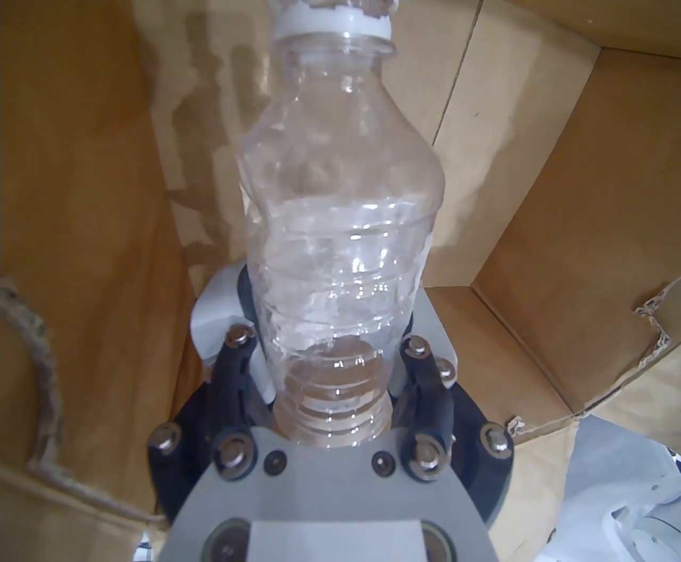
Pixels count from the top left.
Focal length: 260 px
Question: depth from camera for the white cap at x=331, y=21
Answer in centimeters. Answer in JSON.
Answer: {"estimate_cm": 5.3}

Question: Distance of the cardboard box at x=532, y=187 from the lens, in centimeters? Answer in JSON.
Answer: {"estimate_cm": 21.4}

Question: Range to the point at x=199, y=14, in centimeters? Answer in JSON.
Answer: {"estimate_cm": 10.8}

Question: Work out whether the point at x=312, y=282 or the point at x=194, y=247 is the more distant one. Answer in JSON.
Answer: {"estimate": "point at x=194, y=247"}

